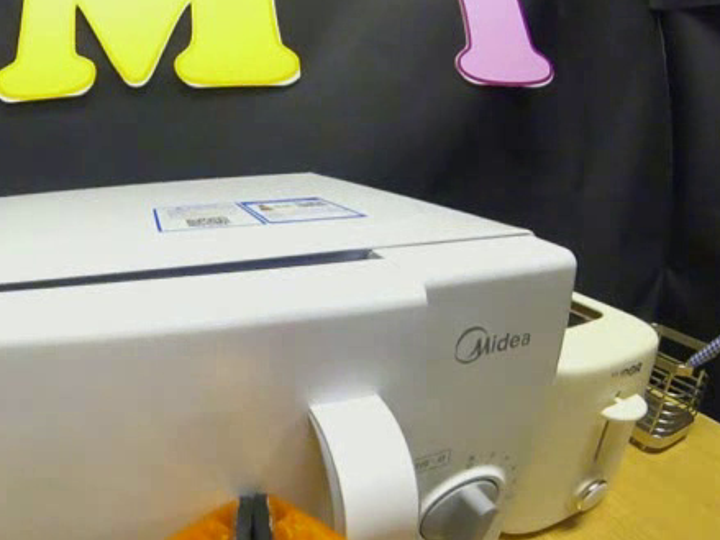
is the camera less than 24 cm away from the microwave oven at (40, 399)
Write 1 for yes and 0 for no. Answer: 1
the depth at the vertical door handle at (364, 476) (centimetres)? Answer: 12
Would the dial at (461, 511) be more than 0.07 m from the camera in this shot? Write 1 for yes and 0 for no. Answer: 1
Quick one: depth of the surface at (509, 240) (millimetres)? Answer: 175
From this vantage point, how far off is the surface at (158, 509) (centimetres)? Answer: 12
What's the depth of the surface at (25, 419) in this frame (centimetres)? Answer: 10
